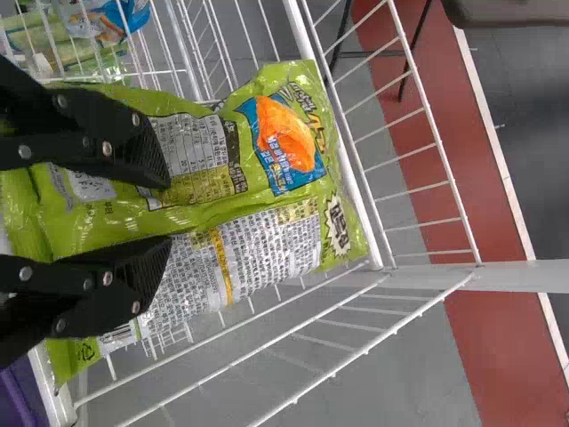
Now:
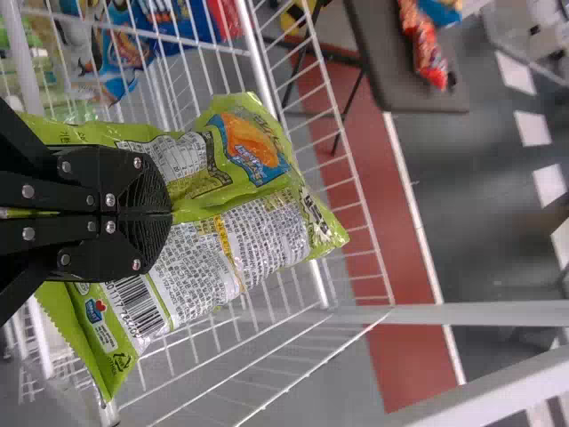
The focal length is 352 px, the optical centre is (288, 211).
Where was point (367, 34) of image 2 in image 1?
out of view
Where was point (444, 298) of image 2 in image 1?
[537, 257]
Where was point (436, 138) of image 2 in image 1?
[528, 71]
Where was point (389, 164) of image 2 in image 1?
[468, 106]
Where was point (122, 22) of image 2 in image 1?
out of view
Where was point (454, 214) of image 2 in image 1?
[552, 161]
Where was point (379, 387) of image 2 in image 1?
[460, 353]
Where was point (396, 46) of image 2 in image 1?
out of view
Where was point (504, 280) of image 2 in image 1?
out of view
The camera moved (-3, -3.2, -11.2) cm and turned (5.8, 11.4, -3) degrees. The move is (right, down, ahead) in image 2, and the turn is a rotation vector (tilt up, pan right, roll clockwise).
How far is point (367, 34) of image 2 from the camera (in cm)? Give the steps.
Match in image 1: out of view, so can't triangulate
Depth by eye ≈ 103.9 cm
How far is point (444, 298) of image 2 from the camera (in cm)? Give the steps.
Match in image 1: (537, 257)
Lens distortion: small
With the camera's turn undone = (537, 257) rotated by (-5.8, -11.4, 3) degrees = (444, 297)
Parallax in y = 297 − 298 = -1 px, too small to triangulate
Depth by eye ≈ 258.3 cm
